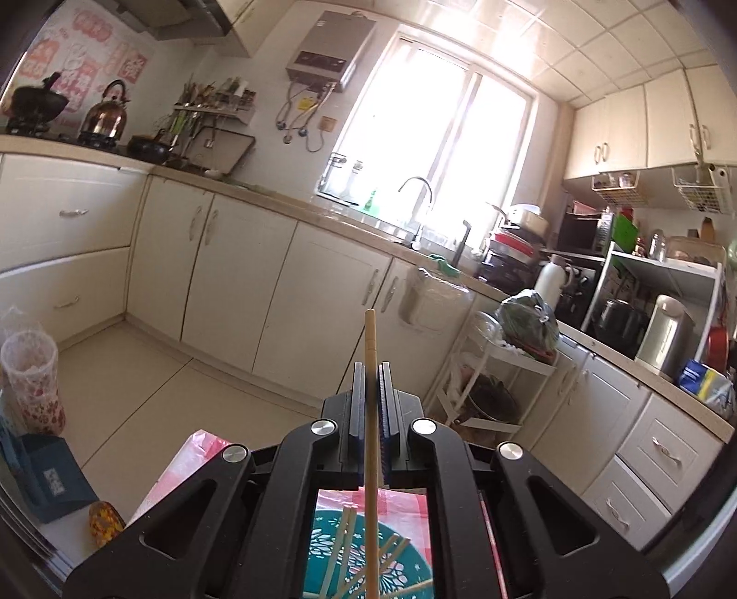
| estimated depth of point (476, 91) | 1.44 m |
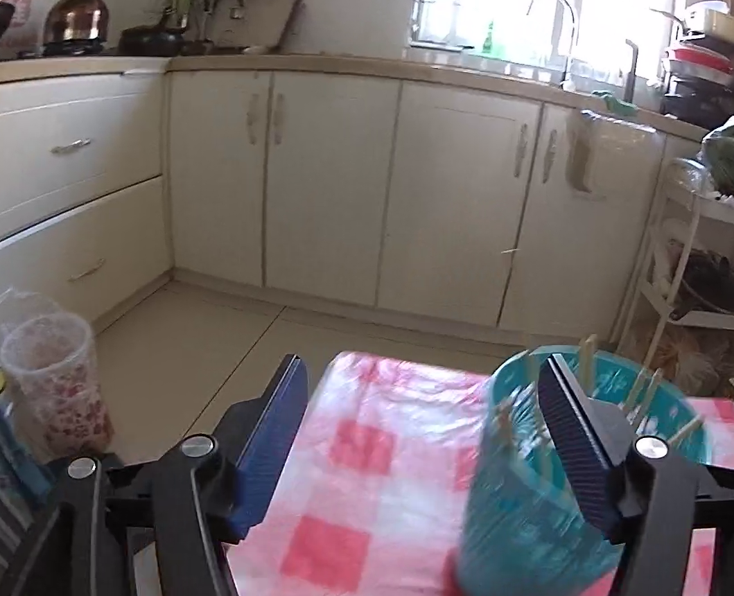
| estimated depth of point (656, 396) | 0.21 m |
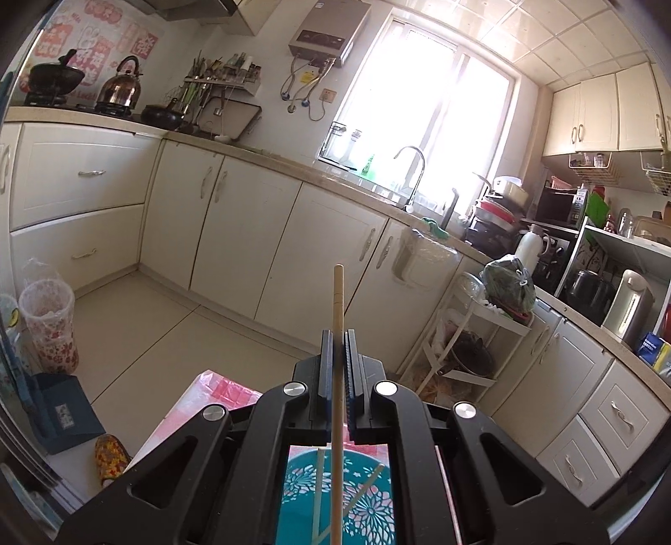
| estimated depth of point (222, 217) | 1.04 m |
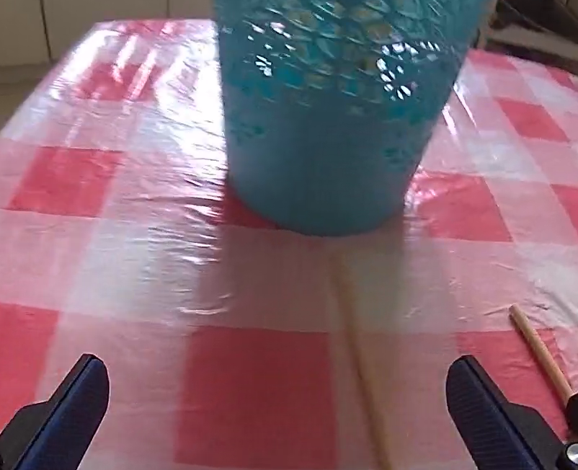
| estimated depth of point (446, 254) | 0.21 m |
